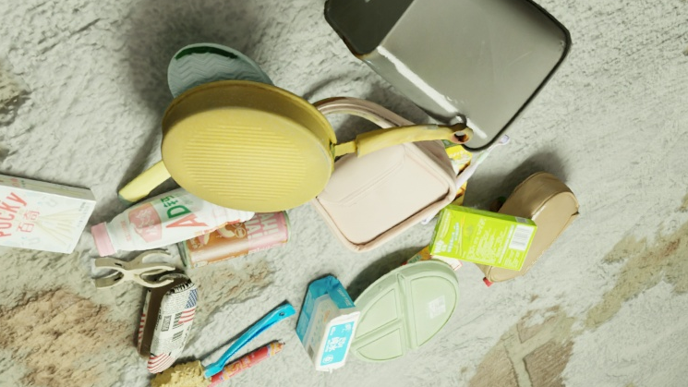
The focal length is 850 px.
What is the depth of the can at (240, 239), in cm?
115.3
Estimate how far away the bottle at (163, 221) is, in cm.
107.8
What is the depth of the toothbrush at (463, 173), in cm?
128.9
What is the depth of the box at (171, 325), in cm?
119.3
